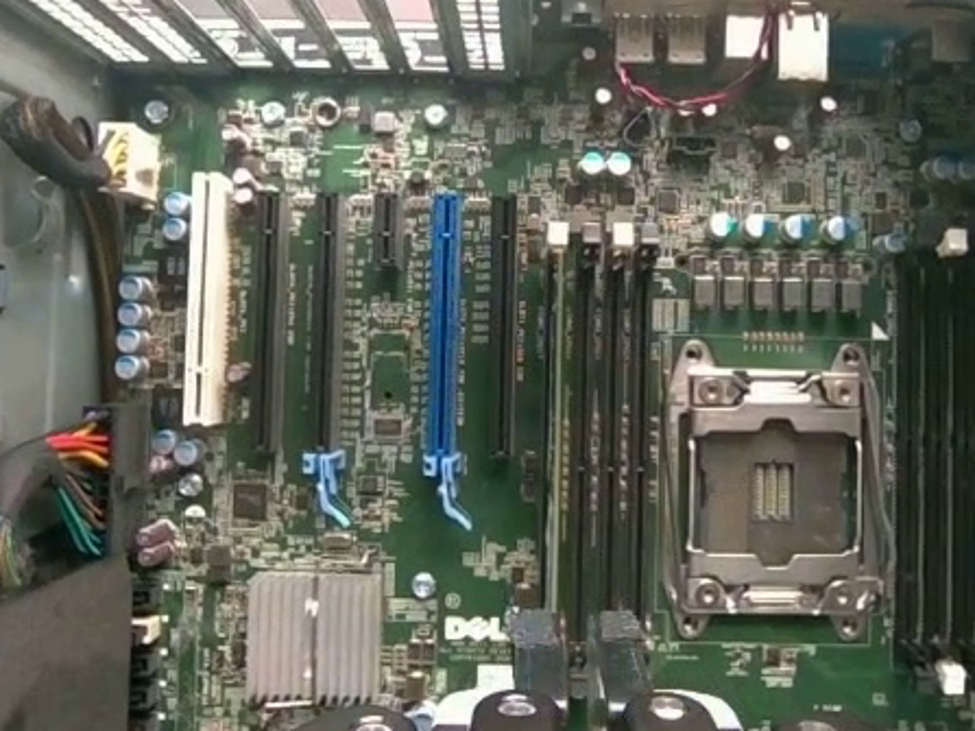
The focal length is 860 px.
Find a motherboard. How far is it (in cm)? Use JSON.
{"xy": [487, 354], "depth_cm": 30.5}
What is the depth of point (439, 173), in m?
0.309
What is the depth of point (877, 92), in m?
0.312
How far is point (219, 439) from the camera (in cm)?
30.3
